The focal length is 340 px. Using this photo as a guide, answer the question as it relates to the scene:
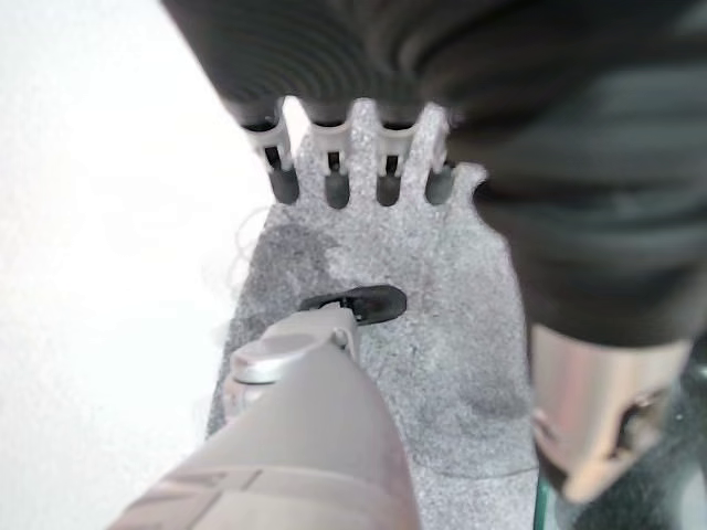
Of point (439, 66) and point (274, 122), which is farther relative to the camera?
point (274, 122)

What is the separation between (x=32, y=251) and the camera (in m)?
0.625

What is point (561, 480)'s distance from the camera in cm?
7.1

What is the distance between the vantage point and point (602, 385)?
0.202 ft

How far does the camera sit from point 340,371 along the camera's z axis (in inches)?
10.29

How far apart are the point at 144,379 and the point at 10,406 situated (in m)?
0.247

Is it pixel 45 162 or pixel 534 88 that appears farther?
pixel 45 162

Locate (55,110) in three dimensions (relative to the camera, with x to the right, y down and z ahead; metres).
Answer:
(-0.560, -0.324, 0.623)

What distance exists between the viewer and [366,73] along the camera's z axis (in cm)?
6.8

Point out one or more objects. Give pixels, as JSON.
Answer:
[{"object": "grey carpet", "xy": [441, 331]}]

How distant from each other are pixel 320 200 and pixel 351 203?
5.9cm

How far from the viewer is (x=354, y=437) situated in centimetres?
15.7

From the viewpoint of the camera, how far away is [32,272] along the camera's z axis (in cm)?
62.6

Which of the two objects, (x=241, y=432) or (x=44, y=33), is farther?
(x=44, y=33)

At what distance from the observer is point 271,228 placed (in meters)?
0.651

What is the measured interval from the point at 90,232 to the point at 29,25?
0.399 meters

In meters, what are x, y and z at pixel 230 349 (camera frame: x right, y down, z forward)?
(-0.247, 0.117, 0.648)

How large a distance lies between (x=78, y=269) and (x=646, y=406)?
0.807 m
